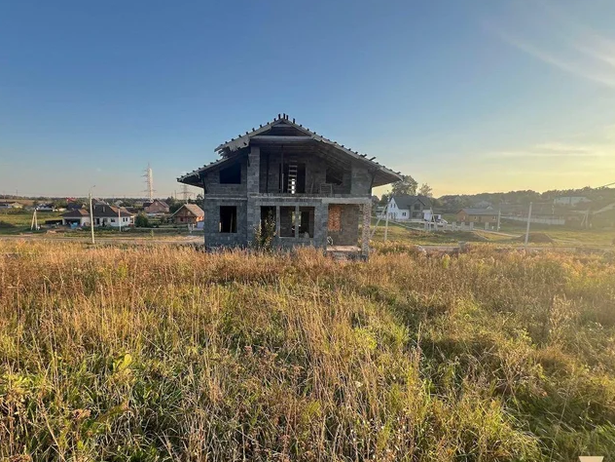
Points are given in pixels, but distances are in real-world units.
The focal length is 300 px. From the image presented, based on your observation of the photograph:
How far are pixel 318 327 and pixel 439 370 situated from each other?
1.64 meters

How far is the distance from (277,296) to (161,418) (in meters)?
3.28

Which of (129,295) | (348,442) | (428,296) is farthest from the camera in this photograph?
(428,296)

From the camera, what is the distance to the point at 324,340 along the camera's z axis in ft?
12.9

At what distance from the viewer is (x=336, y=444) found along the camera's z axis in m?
2.36

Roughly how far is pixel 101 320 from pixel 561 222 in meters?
85.6

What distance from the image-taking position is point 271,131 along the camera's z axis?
1431cm

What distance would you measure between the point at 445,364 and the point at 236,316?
3.20 metres

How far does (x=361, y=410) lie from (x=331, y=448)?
615mm

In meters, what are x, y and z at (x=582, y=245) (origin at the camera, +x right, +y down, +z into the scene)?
(28.52, 1.63, 34.11)

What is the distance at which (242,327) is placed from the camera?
4468 millimetres

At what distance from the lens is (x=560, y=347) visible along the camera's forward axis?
197 inches

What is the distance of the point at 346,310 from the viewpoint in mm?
5439

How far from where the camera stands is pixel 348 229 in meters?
18.4

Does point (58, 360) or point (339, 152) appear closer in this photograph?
point (58, 360)

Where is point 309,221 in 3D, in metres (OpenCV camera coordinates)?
(0.04, -0.50, 17.81)

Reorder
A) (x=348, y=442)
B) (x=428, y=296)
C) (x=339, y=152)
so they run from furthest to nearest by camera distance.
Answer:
1. (x=339, y=152)
2. (x=428, y=296)
3. (x=348, y=442)

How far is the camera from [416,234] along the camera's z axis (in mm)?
44609

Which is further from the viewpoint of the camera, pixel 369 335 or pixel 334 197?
pixel 334 197

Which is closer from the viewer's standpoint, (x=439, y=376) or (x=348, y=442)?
(x=348, y=442)

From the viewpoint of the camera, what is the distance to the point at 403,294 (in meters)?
7.27

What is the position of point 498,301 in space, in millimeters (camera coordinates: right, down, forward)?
(4465, 1696, 7428)

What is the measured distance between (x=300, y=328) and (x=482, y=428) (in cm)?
236
